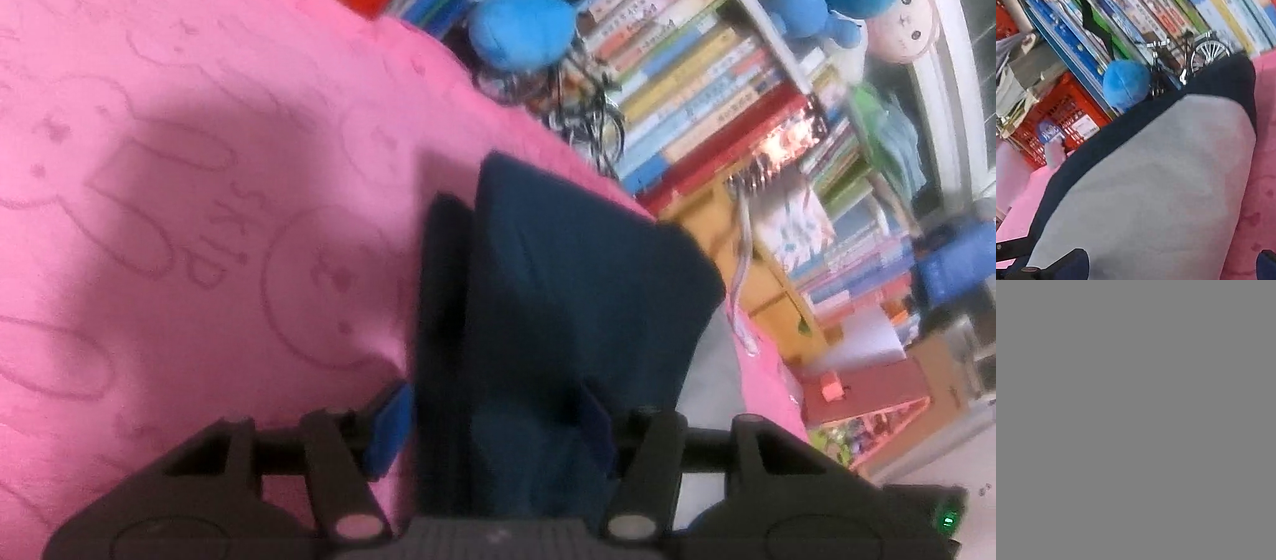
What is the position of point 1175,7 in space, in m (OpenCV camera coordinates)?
(0.051, -0.194, 0.404)

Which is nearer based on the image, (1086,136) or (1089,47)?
(1089,47)

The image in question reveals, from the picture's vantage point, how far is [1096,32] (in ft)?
1.47

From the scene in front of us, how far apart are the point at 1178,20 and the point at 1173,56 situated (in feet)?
0.19

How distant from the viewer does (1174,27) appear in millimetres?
426

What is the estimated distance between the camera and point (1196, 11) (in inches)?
15.84

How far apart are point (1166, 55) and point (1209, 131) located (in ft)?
0.91

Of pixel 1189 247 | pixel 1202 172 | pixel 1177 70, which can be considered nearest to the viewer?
pixel 1189 247

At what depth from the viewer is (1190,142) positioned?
193mm

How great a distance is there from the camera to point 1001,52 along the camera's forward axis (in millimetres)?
495

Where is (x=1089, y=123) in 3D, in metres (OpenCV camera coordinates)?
(-0.089, -0.032, 0.564)

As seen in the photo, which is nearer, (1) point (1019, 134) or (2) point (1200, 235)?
(2) point (1200, 235)

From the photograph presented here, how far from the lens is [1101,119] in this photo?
0.54 metres

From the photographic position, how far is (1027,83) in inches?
19.48

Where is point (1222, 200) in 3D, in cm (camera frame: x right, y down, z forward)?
(5.1, 3.5, 16.8)

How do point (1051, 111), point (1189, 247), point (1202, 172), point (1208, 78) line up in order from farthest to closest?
point (1051, 111)
point (1208, 78)
point (1202, 172)
point (1189, 247)

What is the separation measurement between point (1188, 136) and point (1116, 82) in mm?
253

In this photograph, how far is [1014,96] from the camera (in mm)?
531

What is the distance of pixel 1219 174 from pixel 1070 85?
389mm

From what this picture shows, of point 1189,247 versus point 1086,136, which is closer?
point 1189,247

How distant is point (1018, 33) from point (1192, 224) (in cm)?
50.5

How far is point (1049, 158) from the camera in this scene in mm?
661

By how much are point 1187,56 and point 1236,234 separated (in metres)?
0.30
